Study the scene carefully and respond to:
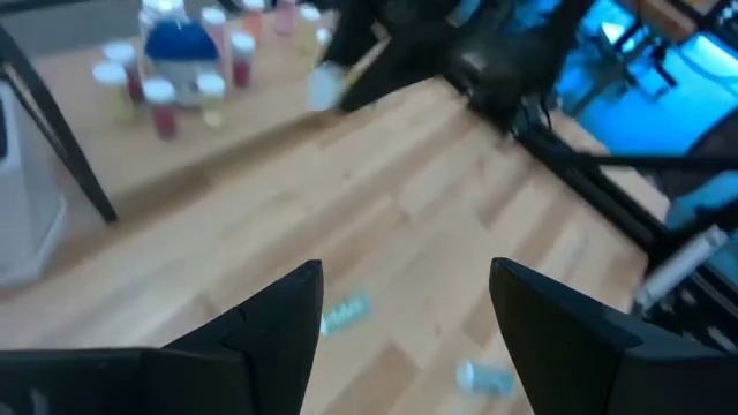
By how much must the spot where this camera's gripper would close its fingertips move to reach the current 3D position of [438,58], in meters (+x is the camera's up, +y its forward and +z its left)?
(0.117, 0.128, -0.032)

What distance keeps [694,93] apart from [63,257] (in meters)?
3.757

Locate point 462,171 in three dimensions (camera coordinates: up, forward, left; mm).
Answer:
(64, 594, -143)

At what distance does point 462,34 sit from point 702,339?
70.5cm

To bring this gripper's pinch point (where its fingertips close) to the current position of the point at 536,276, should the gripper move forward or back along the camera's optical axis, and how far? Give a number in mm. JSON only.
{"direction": "back", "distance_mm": 18}

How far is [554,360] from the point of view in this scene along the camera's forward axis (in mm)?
74

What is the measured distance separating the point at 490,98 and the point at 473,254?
31.5 cm

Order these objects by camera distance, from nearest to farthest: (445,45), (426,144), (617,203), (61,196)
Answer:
1. (445,45)
2. (61,196)
3. (426,144)
4. (617,203)

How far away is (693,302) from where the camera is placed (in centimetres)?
61.5

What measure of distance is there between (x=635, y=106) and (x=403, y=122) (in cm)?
290.4

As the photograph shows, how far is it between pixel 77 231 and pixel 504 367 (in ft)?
1.596

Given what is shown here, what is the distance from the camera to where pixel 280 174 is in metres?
0.484

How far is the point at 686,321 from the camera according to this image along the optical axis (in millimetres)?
630

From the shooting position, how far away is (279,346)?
7.1 centimetres

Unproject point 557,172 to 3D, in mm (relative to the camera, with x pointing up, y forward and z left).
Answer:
(69, 660, -328)

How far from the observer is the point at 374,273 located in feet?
1.482

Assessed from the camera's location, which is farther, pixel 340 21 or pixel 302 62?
pixel 302 62

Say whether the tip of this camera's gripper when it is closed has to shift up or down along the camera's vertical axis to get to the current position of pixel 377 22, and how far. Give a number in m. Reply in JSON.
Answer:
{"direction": "up", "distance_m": 0.157}

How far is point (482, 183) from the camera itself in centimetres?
59.3

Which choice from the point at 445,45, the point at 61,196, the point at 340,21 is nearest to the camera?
the point at 445,45

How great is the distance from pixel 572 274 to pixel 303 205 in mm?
404

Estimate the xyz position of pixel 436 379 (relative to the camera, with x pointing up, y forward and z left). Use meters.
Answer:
(-0.184, 0.407, -0.070)

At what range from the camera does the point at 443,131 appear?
630 millimetres

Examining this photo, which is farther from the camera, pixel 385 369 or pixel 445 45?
pixel 385 369

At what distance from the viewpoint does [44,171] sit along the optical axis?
1.051 feet

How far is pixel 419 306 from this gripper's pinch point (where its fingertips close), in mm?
354

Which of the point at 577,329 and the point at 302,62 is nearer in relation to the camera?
the point at 577,329
